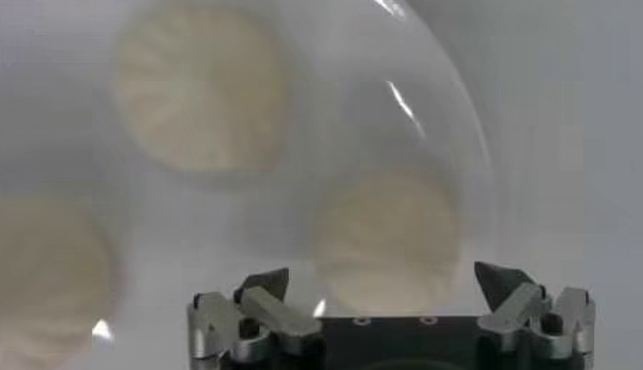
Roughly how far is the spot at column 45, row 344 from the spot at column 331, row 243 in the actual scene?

They're about 14.2 centimetres apart.

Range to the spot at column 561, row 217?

Depth: 30.1 centimetres.

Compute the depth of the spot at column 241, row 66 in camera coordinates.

Somewhere near 23.9 centimetres.

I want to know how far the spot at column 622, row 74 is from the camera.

That's 30.7 centimetres.

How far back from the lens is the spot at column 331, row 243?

The depth is 25.9 centimetres.

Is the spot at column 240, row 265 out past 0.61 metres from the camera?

No.

